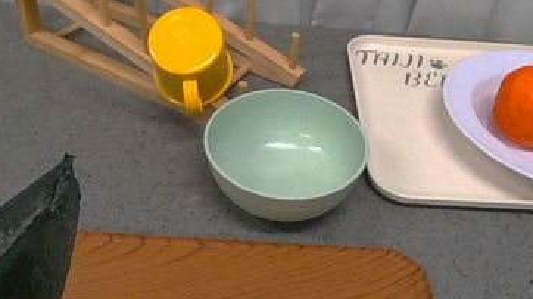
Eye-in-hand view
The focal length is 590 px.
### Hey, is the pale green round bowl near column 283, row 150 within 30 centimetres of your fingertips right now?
No.

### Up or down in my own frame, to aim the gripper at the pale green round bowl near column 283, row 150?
Down.

